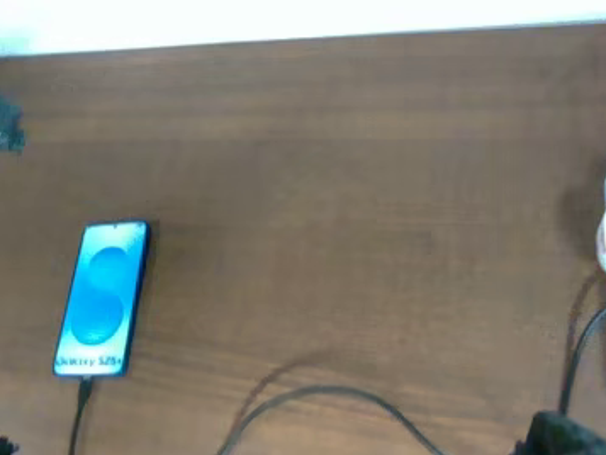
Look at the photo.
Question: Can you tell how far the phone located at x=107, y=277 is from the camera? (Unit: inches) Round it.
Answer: ~21 inches

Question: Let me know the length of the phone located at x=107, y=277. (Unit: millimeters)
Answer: ~154 millimeters

